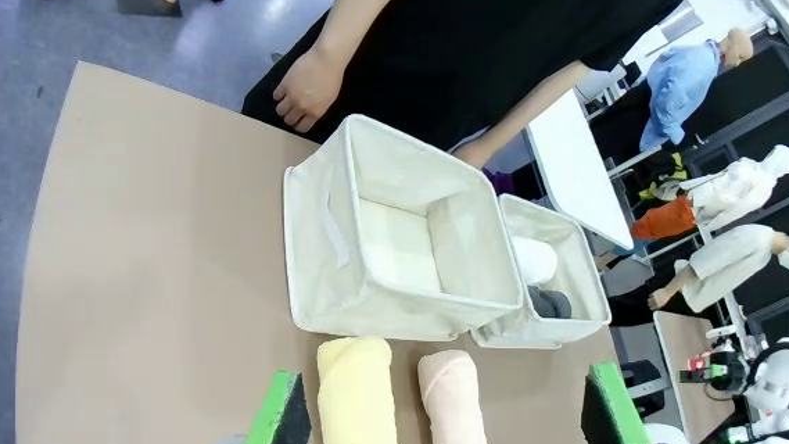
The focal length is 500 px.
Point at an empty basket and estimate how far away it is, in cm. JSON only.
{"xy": [344, 247], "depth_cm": 51.8}
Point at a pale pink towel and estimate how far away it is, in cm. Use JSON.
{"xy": [456, 432], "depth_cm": 57.4}
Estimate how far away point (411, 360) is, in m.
0.653
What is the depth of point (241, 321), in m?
0.494
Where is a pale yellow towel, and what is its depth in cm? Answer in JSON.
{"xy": [363, 432], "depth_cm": 47.4}
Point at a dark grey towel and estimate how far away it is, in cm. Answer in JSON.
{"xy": [551, 301], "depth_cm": 84.4}
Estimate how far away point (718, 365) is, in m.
0.979
